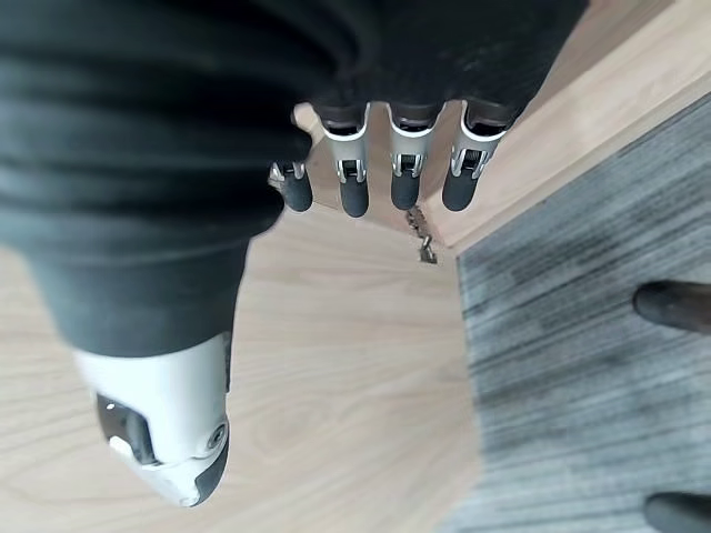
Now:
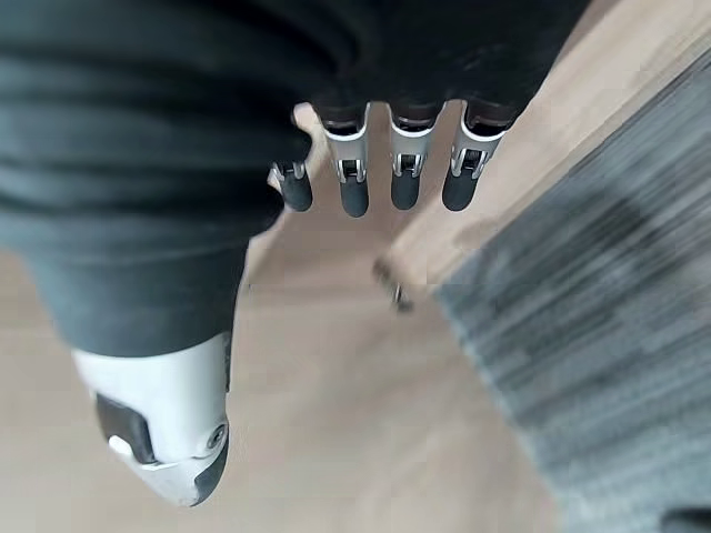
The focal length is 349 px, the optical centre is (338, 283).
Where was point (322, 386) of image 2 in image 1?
[340, 307]
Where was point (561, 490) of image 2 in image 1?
[548, 461]
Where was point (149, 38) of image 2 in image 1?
on the gripper
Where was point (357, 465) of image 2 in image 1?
[361, 385]
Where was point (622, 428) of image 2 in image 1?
[620, 407]
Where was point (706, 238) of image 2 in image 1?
out of view
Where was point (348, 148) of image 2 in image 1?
on the gripper
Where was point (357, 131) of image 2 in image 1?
on the gripper
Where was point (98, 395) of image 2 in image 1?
on the gripper
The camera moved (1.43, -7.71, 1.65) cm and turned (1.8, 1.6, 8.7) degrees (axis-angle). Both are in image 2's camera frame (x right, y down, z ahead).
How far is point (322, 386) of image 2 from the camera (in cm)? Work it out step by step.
In image 1: (340, 307)
Lens distortion: small
Corrected for the turn = (340, 307) rotated by (-1.8, -1.6, -8.7) degrees = (335, 318)
Shift in y = 318 - 386 = -68 px
Pixels from centre = 318 - 283 = 35 px
Depth = (focal length * move down - pixels from centre * move ahead) / shift = (349 * (-7.71) - 35 * 1.65) / (-68) = (-2690.79 - 57.75) / (-68) = -2748.54 / (-68) = 40.4 cm
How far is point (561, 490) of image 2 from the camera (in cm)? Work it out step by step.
In image 1: (548, 461)
Lens distortion: small
Corrected for the turn = (548, 461) rotated by (-1.8, -1.6, -8.7) degrees = (563, 438)
Shift in y = 438 - 490 = -52 px
Pixels from centre = 438 - 283 = 155 px
Depth = (focal length * move down - pixels from centre * move ahead) / shift = (349 * (-7.71) - 155 * 1.65) / (-52) = (-2690.79 - 255.75) / (-52) = -2946.54 / (-52) = 56.7 cm
